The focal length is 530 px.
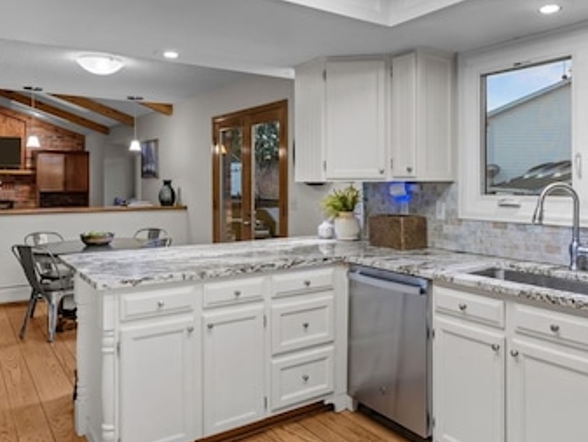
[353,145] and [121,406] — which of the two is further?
[353,145]

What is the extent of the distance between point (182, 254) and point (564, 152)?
217 centimetres

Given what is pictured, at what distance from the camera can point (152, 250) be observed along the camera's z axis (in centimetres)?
327

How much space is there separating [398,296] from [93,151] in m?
10.4

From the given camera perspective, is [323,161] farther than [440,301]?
Yes

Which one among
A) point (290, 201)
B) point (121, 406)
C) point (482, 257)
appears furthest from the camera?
point (290, 201)

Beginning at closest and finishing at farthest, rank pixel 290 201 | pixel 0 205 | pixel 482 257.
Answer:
1. pixel 482 257
2. pixel 290 201
3. pixel 0 205

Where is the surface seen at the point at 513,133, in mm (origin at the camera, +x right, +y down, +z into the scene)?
(1260, -501, 2931)

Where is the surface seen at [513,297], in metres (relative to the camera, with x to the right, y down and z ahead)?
(0.91, 0.31, 2.16)

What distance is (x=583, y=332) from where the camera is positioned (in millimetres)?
1928

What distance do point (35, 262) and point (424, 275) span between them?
362cm

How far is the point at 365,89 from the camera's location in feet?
10.8

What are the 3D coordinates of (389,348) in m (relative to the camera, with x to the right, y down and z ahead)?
(0.51, 0.66, 2.79)

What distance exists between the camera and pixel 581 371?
1.94 m

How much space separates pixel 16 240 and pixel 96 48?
11.3 ft

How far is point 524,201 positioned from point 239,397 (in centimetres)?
183

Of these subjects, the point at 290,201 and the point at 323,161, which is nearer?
the point at 323,161

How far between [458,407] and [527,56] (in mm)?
1855

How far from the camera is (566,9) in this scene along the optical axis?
7.58ft

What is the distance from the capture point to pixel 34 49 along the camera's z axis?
14.6ft

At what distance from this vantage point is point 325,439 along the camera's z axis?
2804 mm

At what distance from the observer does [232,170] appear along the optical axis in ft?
19.2

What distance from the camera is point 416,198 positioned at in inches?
138
